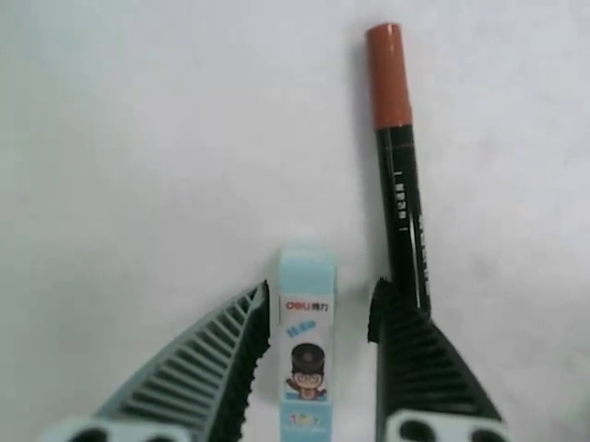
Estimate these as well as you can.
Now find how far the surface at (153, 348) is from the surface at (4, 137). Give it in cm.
Around 8.5 cm.

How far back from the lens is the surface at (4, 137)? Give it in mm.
About 134 mm.

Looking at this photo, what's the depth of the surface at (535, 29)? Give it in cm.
Roughly 11.8 cm from the viewpoint.

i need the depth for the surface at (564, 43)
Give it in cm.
Looks like 11.8 cm.

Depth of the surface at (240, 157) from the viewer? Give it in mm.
Depth: 130 mm.

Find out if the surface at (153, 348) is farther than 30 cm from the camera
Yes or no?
no

